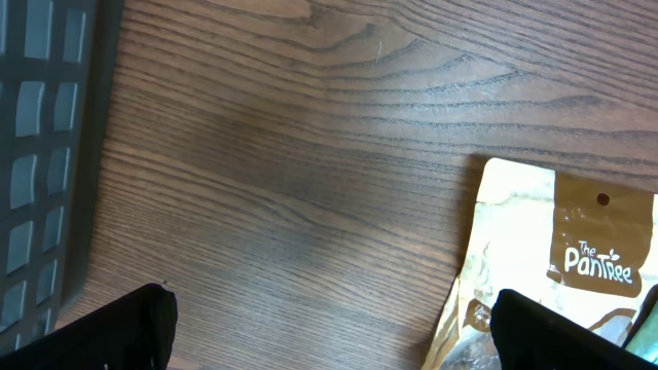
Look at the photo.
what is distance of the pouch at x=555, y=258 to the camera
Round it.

19 centimeters

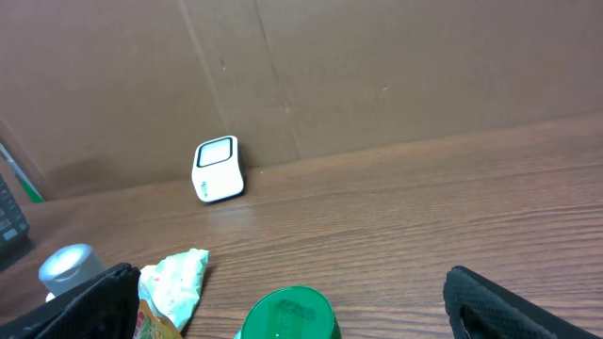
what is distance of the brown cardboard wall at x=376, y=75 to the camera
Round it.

56 centimeters

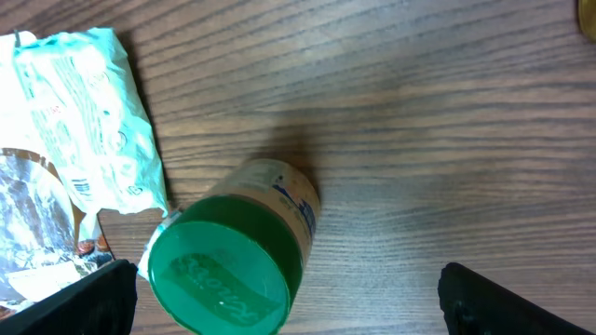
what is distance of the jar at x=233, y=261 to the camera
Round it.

12 centimeters

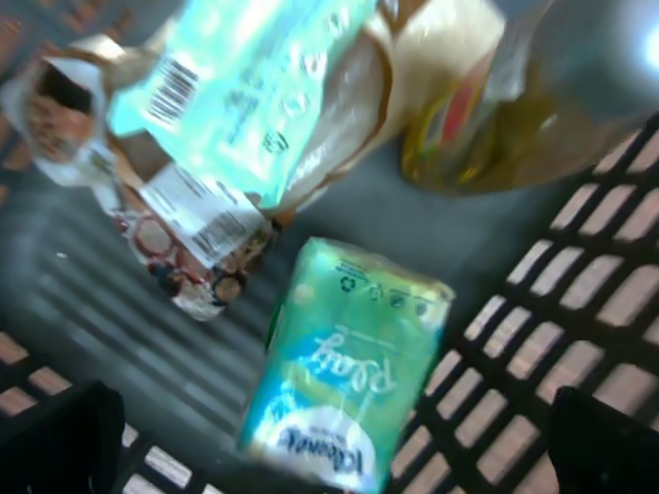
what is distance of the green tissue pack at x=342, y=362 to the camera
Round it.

13 centimeters

